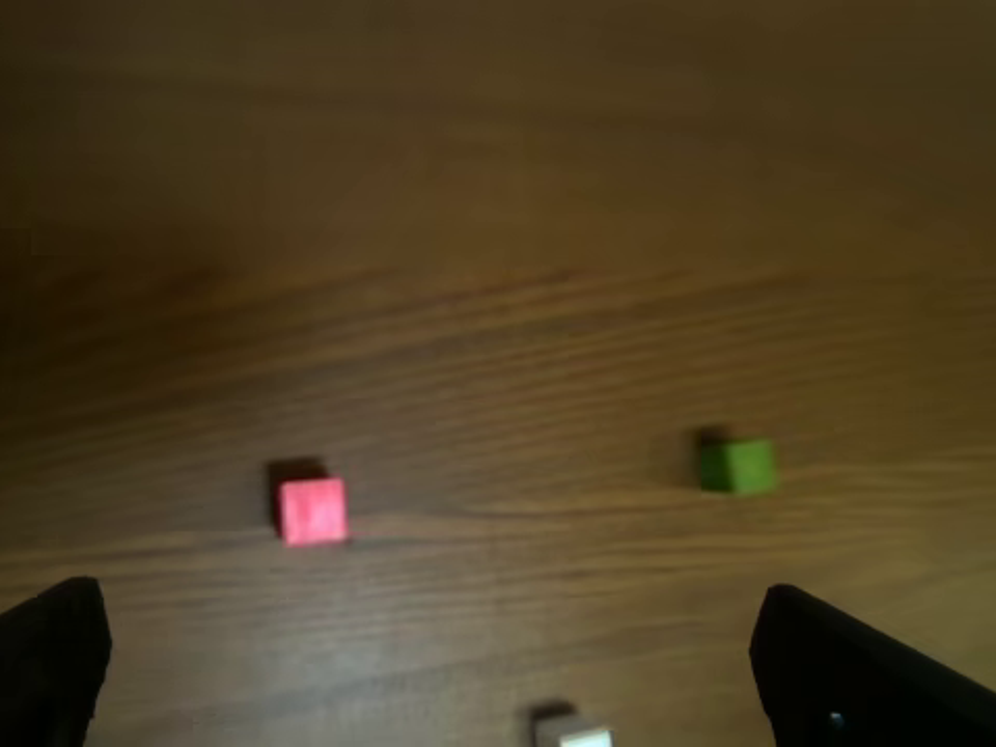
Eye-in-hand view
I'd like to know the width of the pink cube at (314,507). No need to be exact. 3 centimetres
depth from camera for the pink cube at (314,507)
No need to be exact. 29 centimetres
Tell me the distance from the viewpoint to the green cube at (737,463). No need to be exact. 36 centimetres
